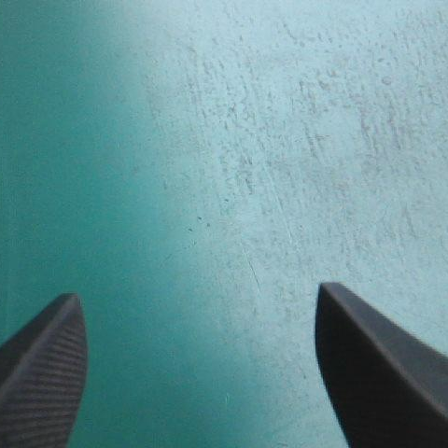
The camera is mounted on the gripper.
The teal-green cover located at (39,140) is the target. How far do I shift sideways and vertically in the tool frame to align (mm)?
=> It's 149 mm left and 33 mm down.
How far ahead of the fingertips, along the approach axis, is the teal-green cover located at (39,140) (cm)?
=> Roughly 34.6 cm.
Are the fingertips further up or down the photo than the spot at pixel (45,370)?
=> The fingertips are further up in the photo.
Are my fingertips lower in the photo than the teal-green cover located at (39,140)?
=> Yes.
